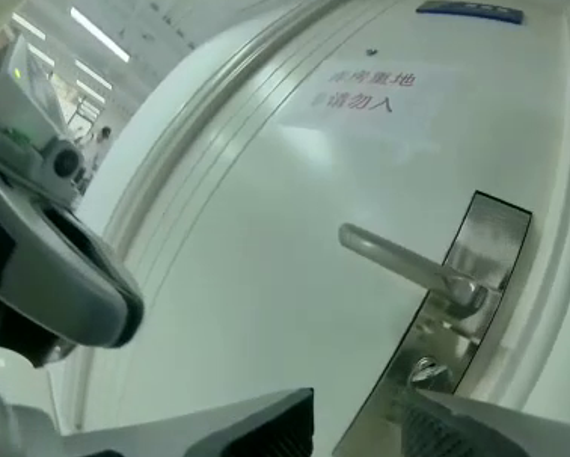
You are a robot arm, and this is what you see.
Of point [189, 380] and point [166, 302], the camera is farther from point [166, 302].
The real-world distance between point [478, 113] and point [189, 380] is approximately 23.4 in.
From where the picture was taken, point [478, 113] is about 9.8 in away.
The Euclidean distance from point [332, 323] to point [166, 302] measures 13.3 in.
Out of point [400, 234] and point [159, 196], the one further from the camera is point [159, 196].
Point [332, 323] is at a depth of 9.1 in.
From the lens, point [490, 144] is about 8.7 in away.
